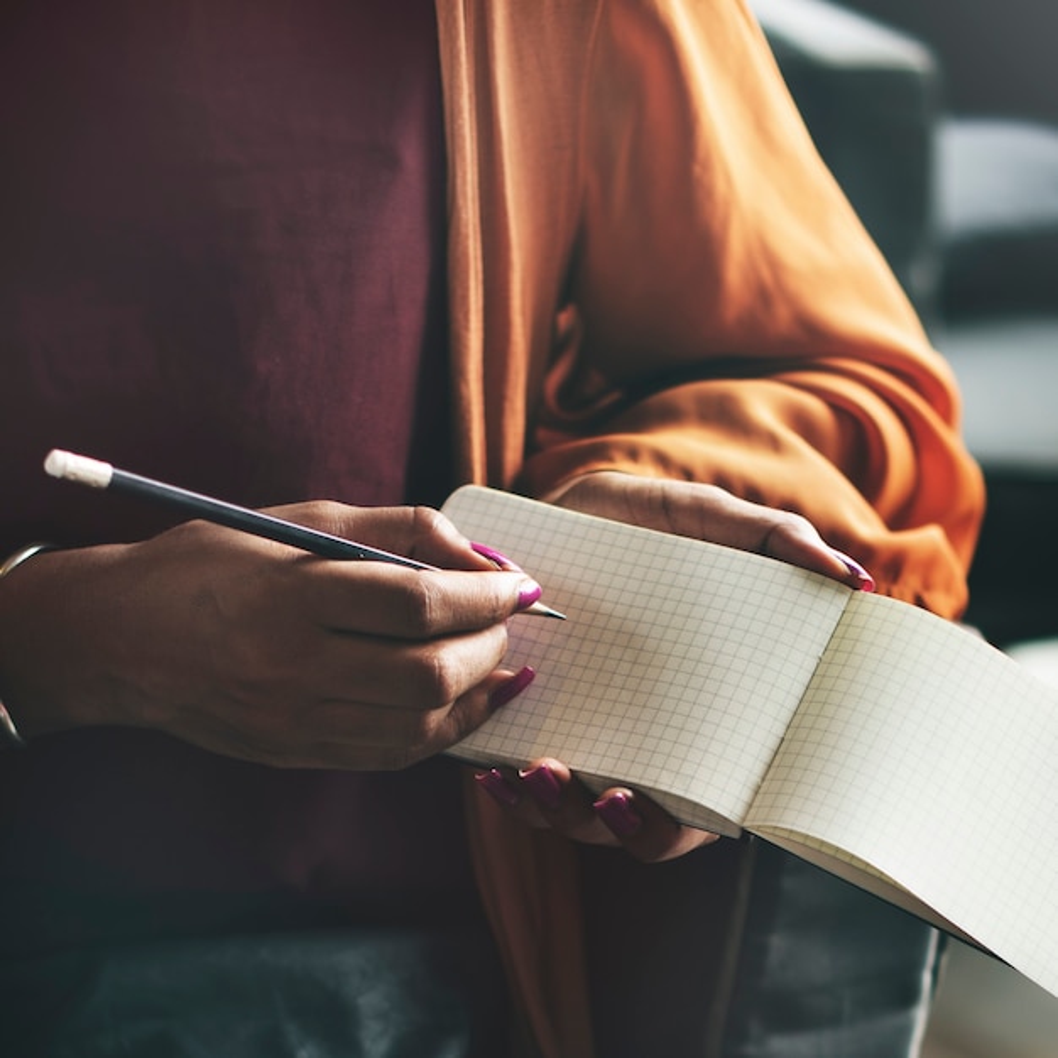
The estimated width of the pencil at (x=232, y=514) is 0.7 centimeters.
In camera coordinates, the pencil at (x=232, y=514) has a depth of 68.0 centimeters.
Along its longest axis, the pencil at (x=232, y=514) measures 17.5 centimeters.
